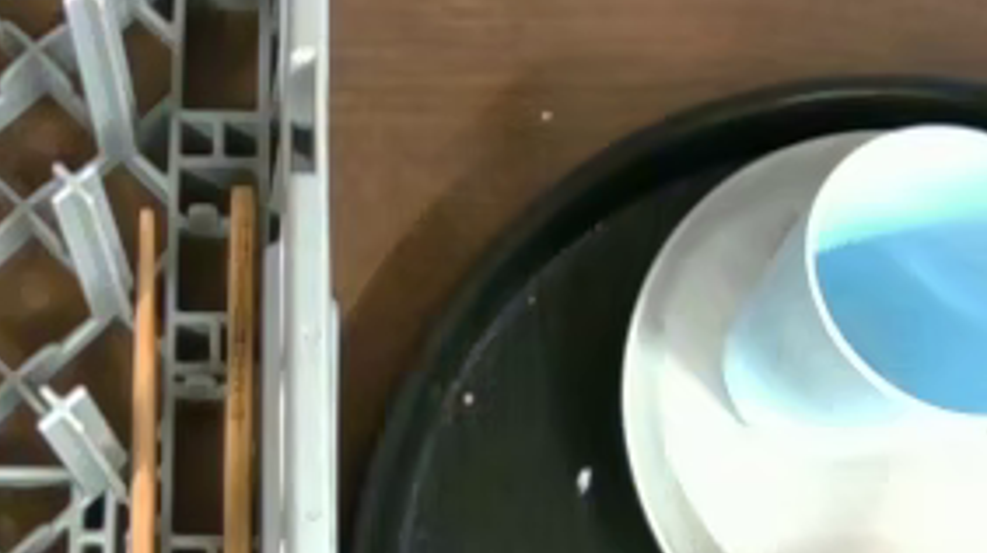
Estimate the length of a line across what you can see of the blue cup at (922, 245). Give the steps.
True size ~ 7.7 cm
Opposite edges: (922, 127), (922, 432)
Size in the image = 432 - 127 = 305 px
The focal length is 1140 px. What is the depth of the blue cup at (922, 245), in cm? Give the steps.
Depth = focal length * true size / size in the image = 1140 * 7.7 / 305 = 28.8 cm
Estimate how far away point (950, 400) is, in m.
0.278
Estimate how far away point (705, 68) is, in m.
0.389
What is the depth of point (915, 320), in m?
0.310
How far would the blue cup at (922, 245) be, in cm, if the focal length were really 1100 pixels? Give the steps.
Depth = focal length * true size / size in the image = 1100 * 7.7 / 305 = 27.8 cm
